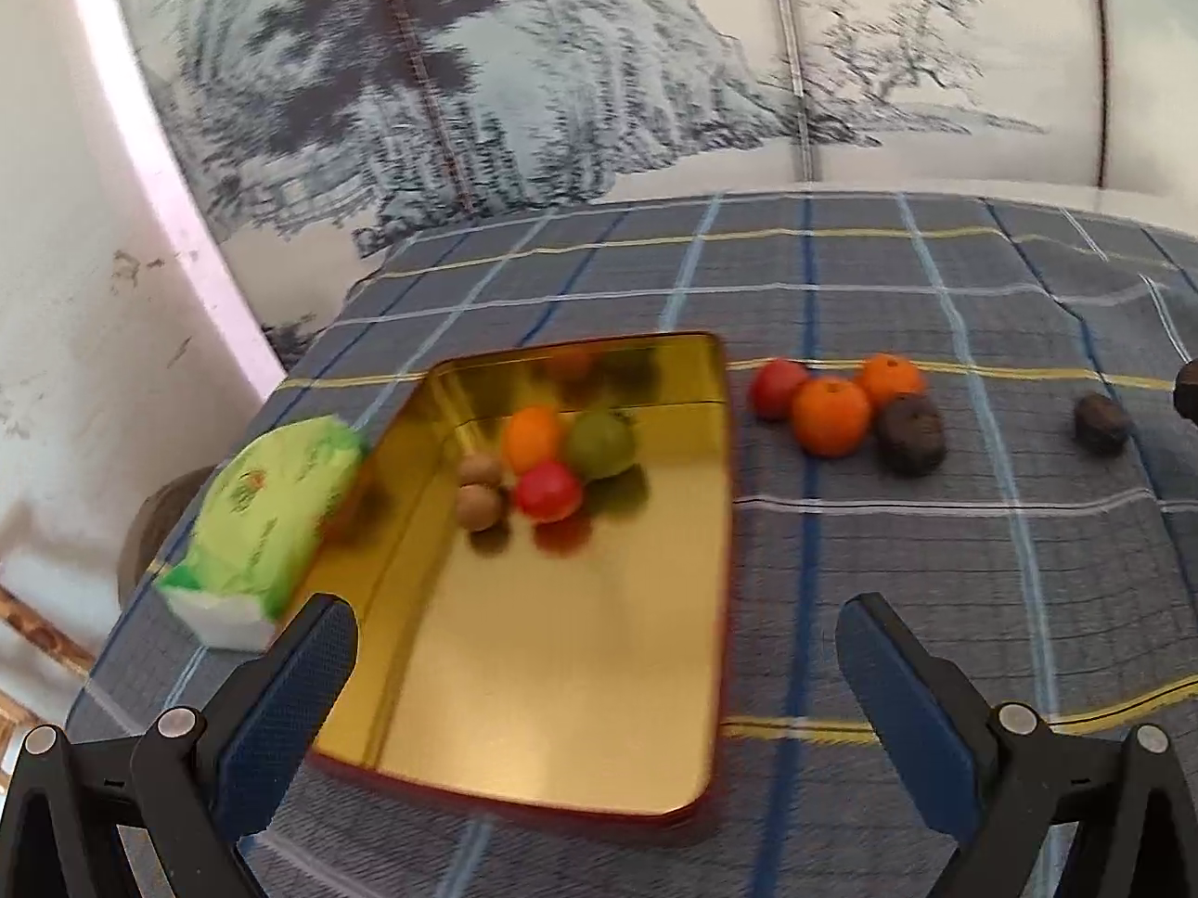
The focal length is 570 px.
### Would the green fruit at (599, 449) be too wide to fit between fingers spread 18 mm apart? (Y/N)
Y

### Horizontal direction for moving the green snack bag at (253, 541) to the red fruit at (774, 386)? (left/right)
right

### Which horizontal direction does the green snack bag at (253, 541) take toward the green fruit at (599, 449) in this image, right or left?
right

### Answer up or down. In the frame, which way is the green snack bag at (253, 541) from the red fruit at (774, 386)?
down

